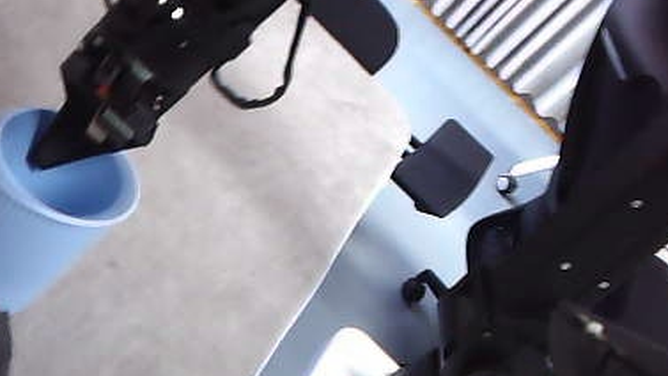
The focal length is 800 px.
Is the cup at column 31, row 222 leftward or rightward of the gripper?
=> Left, no doubt.
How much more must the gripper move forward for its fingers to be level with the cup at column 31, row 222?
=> It's 25.7 centimeters.
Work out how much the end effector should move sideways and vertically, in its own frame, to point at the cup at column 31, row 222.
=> Shift 12.7 centimeters to the left and 9.5 centimeters down.
